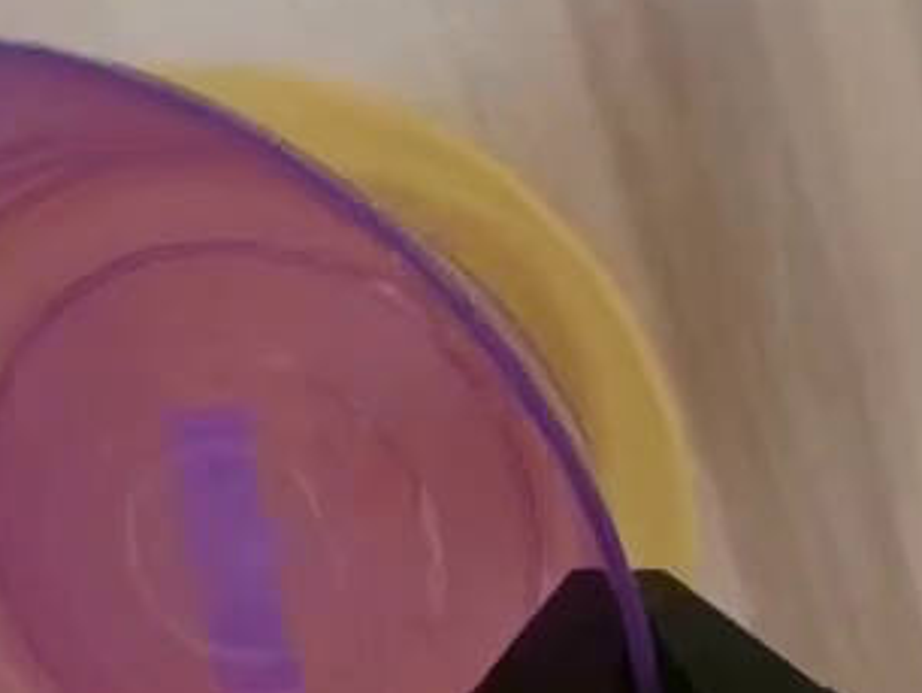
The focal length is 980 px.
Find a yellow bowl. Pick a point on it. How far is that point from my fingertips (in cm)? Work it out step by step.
Where the fingertips would meet: pixel (636, 606), depth ≈ 10.9 cm
Yellow bowl: pixel (594, 313), depth ≈ 15.9 cm
Ahead = object depth - fingertip depth = 15.9 - 10.9 = 5.0 cm
Right of the fingertips ≈ -0.2 cm
Down from the fingertips ≈ -3.9 cm
Distance = sqrt(ahead^2 + right^2 + down^2) = sqrt(5.0^2 + (-0.2)^2 + (-3.9)^2) = 6.3 cm
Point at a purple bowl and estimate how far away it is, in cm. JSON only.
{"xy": [185, 494], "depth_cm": 14.2}
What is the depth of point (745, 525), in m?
0.17
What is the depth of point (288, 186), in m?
0.12
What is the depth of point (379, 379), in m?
0.14
